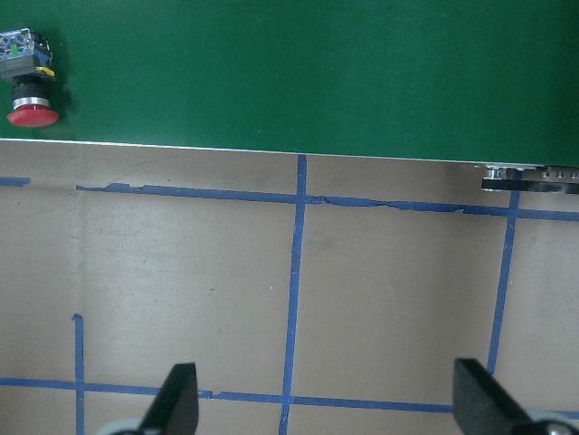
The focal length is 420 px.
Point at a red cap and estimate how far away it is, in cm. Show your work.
Pixel: (29, 115)
Edge pixels: (33, 104), (33, 127)
Apparent span = 127 - 104 = 23 px
Actual span: about 2.1 cm
Distance = focal length * actual span / apparent span = 420 * 2.1 / 23 = 38.3 cm
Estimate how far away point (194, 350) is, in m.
0.493
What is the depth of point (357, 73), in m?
0.382
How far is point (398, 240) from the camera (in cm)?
47.5
